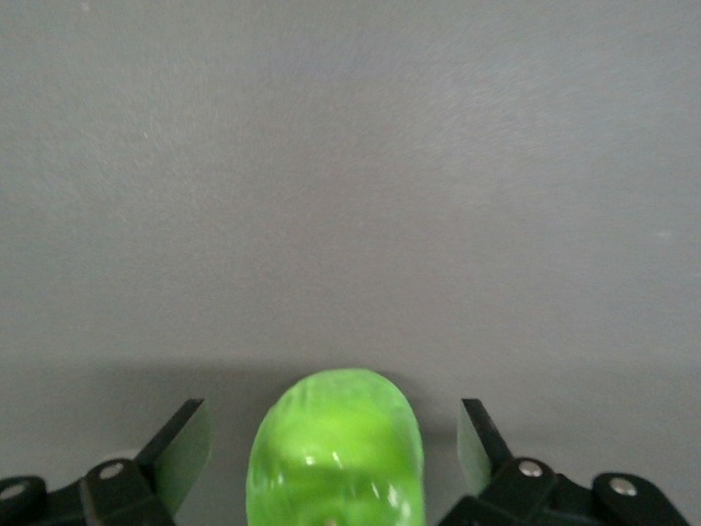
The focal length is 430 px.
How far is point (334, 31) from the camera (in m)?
0.198
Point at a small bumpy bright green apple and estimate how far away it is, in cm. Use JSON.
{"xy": [336, 455], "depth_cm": 13.8}
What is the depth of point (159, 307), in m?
0.204
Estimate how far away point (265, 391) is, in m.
0.204
